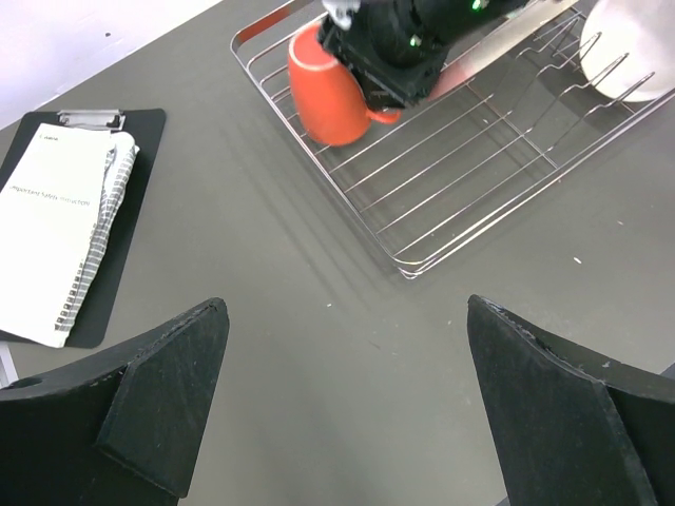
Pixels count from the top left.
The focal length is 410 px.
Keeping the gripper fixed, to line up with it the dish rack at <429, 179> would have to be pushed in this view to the left.
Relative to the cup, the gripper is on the right.
